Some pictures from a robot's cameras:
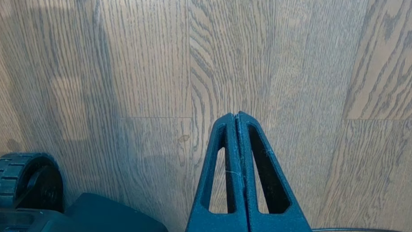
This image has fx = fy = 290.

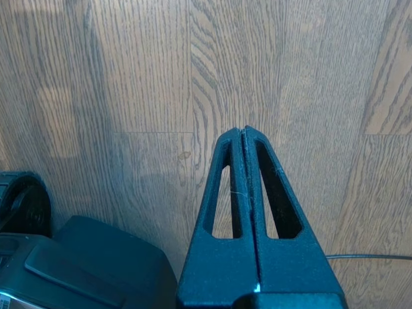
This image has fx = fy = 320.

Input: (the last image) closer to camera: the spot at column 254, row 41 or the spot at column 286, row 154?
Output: the spot at column 254, row 41
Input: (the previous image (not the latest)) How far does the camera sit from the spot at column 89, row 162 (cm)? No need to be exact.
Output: 53cm
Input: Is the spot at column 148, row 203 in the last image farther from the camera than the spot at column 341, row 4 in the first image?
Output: yep
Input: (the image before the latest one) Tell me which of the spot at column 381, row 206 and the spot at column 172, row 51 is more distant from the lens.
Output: the spot at column 381, row 206
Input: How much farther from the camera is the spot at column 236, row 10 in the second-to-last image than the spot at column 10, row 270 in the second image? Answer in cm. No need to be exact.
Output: 9cm
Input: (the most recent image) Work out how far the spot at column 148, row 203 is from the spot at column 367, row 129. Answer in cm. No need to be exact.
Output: 37cm
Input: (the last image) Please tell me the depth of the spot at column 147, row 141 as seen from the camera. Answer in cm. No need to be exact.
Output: 50cm
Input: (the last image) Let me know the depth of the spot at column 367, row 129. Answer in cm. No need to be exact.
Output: 46cm
